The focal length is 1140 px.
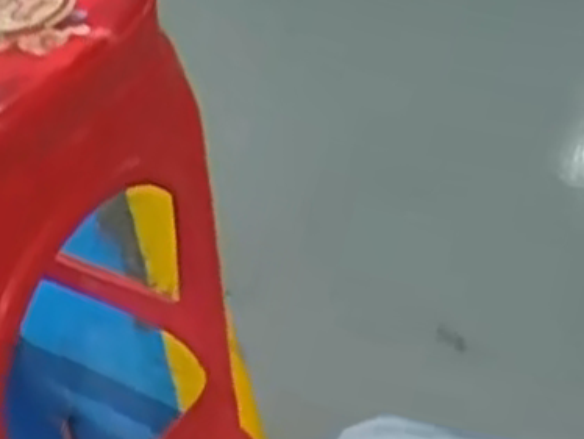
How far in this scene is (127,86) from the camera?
65.6cm

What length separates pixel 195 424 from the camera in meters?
0.941

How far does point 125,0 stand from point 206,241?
21.6 cm

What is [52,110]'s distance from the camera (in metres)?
0.588

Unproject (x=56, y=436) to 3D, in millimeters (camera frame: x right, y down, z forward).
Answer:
(-216, 199, 1027)

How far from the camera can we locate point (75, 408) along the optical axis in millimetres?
1061

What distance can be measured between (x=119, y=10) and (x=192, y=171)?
12.7 cm

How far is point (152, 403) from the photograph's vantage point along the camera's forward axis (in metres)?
1.083

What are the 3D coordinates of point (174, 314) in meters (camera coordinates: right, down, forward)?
(-0.102, 0.082, 0.978)

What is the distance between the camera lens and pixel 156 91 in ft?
2.249

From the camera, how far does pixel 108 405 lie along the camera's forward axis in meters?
1.067

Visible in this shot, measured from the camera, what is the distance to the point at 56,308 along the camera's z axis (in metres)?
1.125

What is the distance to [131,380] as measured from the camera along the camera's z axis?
109.6 centimetres

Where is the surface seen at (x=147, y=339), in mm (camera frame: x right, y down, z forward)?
(-143, 119, 1120)
